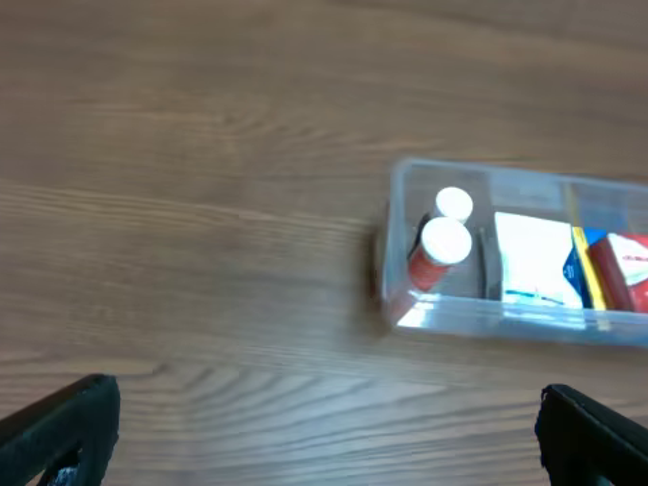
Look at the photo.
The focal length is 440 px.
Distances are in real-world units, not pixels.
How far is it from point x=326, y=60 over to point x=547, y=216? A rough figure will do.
34 centimetres

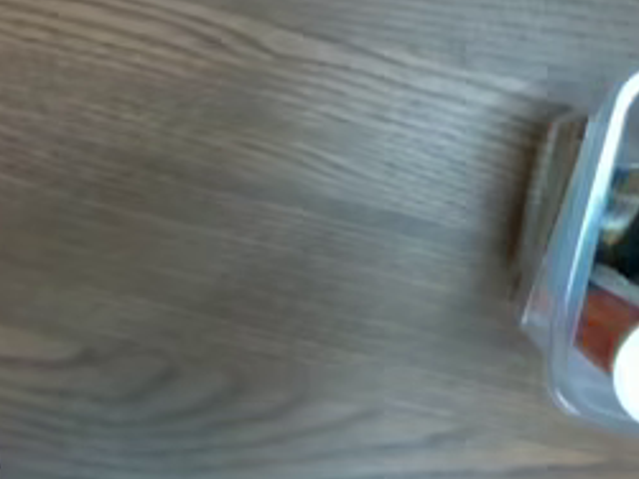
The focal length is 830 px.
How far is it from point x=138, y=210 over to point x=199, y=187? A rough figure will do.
3 centimetres

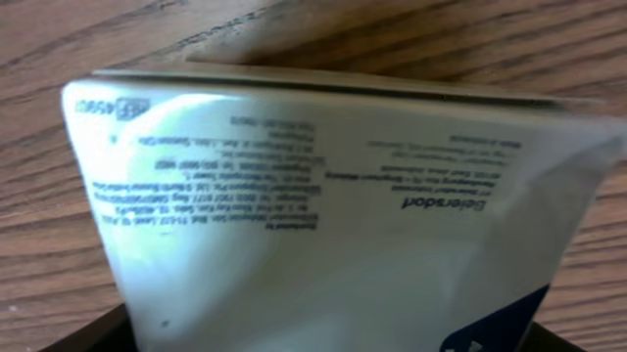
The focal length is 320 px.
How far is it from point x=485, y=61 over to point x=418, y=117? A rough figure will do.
4 centimetres

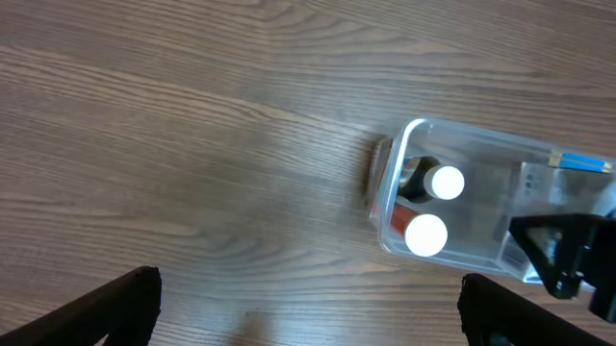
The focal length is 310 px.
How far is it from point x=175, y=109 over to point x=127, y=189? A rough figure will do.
11 centimetres

